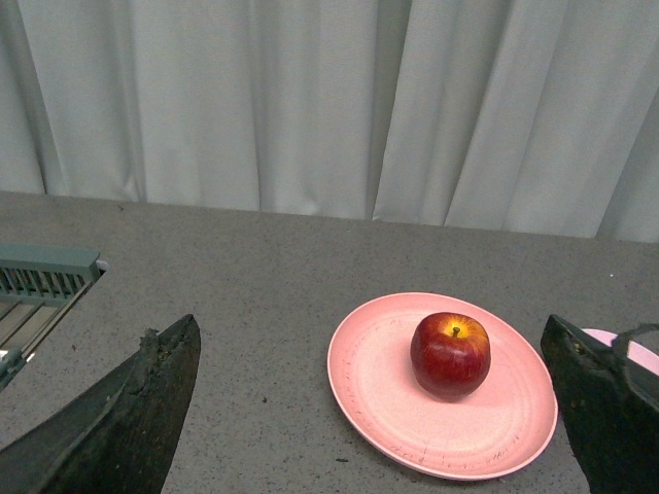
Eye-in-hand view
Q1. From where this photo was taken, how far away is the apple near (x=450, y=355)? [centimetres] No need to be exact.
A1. 38 centimeters

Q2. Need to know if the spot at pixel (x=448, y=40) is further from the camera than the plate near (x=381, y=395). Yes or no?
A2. yes

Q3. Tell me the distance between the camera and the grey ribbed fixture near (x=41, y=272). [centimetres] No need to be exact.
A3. 60 centimeters

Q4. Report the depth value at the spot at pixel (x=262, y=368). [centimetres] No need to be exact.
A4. 45 centimeters

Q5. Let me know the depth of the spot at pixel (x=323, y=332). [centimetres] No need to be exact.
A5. 49 centimeters

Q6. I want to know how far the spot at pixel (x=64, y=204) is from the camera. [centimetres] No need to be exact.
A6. 75 centimeters

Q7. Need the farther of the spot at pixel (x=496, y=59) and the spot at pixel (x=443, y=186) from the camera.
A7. the spot at pixel (x=443, y=186)

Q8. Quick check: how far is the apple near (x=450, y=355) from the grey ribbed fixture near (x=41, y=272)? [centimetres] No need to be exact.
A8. 58 centimeters

